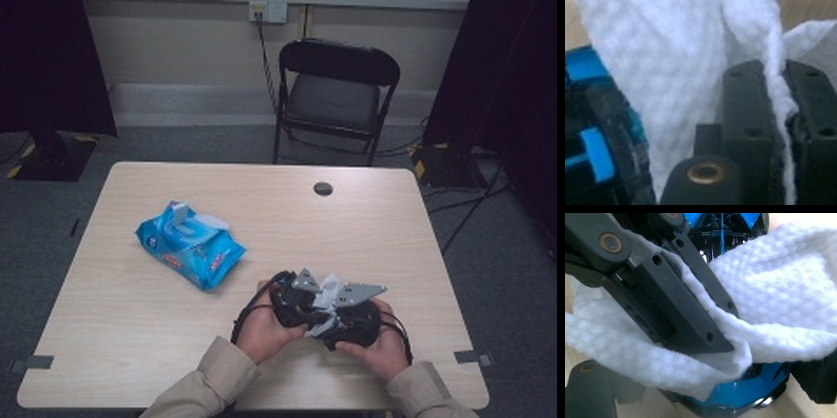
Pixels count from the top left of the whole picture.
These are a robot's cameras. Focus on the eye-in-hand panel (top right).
What depth does the camera see the spot at pixel (x=610, y=98) at? Tell me briefly. It's about 106mm away.
Tell me how far into the scene the white wipe located at (x=681, y=9) sits, measured from the camera. Tell me briefly. That's 84mm.
How far away does the spot at pixel (x=608, y=142) sit from the point where this was shot? Tell me briefly. 97mm, roughly.
I'd like the distance from the camera to the spot at pixel (x=759, y=140). Tell me briefly. Its depth is about 68mm.
